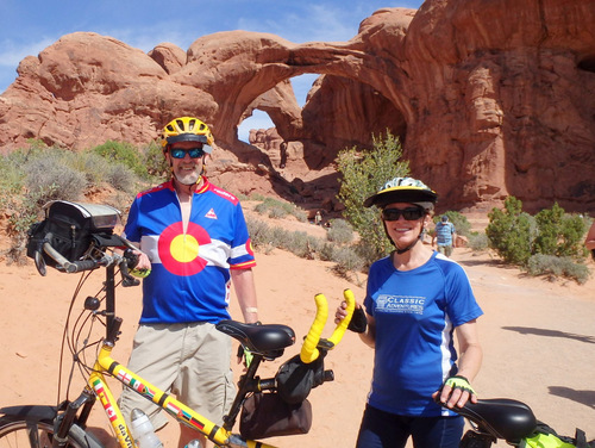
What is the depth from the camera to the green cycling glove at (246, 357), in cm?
224.4
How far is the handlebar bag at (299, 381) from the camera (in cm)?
178.2
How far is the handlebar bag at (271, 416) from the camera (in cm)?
190.4
